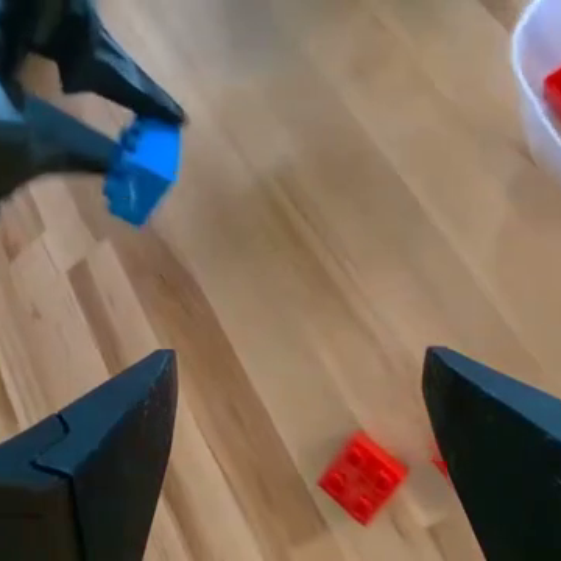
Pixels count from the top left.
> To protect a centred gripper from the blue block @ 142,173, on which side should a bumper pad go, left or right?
left
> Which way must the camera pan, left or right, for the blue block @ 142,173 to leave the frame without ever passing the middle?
right
